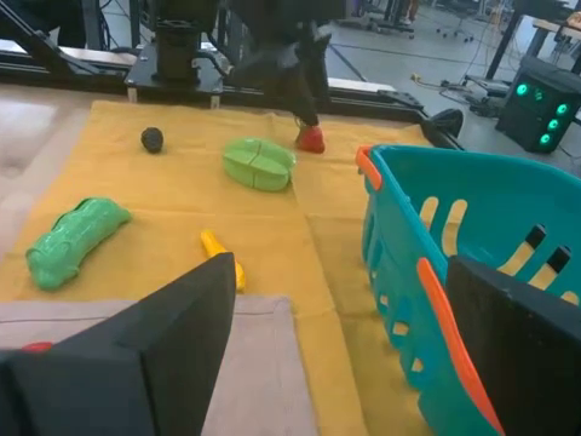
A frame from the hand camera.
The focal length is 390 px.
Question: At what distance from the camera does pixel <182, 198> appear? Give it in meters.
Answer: The depth is 0.356m.

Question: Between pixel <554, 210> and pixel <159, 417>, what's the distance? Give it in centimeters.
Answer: About 31.3cm, straight-line.

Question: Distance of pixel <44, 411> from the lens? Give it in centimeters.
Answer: I'd estimate 4.1cm.

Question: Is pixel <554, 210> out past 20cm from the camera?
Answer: yes

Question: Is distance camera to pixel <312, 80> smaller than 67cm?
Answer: yes

